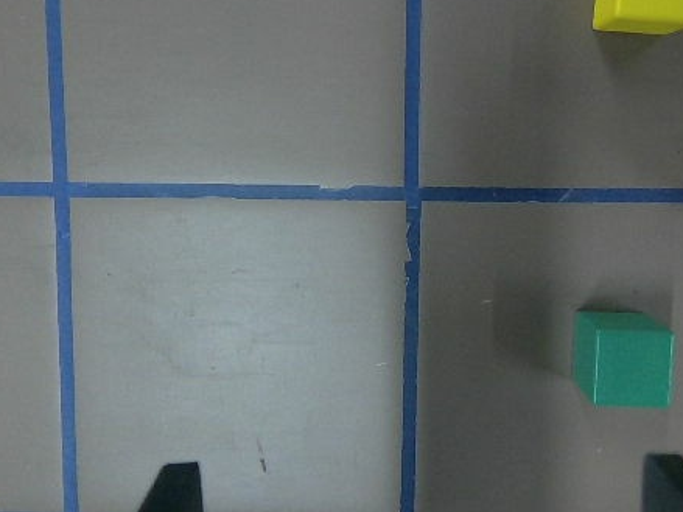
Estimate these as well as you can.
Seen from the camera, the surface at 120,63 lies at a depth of 48 cm.
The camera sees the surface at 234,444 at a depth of 53 cm.
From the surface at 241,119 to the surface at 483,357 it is 23 cm.
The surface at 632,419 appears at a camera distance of 51 cm.
